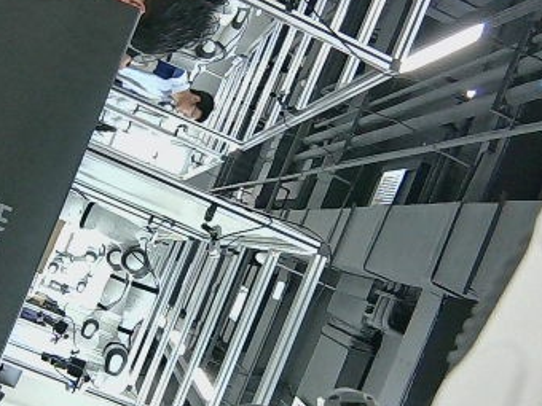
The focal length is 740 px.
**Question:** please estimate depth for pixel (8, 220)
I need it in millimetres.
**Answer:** ~659 millimetres.

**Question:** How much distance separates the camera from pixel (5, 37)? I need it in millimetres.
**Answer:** ~660 millimetres.

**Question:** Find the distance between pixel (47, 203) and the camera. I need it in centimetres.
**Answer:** ~66.5 centimetres.

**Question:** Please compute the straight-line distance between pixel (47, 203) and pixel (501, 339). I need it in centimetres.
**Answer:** ~61.4 centimetres.

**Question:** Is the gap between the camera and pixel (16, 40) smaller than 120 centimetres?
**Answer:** Yes.

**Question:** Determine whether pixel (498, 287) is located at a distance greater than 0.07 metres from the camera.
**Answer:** Yes.

